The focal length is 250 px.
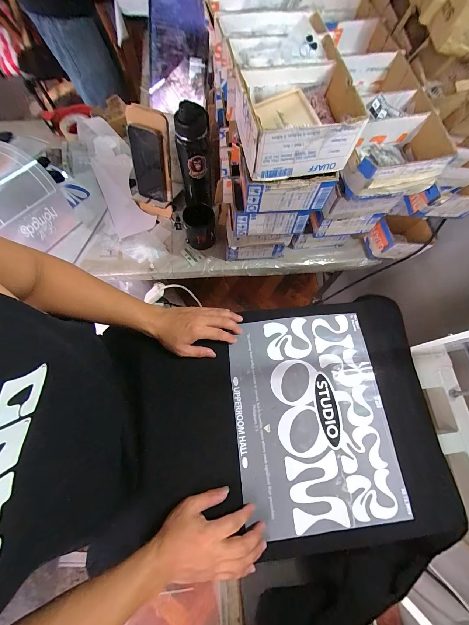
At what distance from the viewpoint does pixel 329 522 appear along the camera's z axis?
15.65 inches

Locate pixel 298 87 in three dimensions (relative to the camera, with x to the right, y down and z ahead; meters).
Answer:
(0.097, -0.339, 0.376)

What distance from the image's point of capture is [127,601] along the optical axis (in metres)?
0.30

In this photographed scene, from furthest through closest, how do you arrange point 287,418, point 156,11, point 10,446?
1. point 156,11
2. point 287,418
3. point 10,446

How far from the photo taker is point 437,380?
60.5cm

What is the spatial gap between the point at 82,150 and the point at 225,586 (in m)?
1.11

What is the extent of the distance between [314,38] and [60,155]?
29.04 inches

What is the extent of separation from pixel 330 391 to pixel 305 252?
42.8cm

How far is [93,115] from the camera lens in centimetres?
78.8

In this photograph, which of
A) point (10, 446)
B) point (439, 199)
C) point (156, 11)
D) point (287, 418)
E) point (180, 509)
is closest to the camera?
point (10, 446)

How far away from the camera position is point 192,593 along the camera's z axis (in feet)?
3.50

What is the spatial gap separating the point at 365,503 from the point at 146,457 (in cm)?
37.6

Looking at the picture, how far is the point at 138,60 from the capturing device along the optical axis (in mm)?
1147

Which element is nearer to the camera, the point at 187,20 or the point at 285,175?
the point at 285,175

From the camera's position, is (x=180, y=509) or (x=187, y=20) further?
(x=187, y=20)

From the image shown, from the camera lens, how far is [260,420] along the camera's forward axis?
44.3 cm

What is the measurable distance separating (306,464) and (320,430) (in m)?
0.06

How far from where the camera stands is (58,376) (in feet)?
1.43

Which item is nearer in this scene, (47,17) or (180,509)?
(180,509)

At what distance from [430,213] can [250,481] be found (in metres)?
0.67

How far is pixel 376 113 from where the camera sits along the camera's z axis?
0.47 metres

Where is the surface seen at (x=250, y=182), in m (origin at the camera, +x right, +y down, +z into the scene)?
(0.026, -0.203, 0.390)

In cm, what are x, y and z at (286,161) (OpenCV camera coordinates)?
(7.5, -21.7, 35.9)
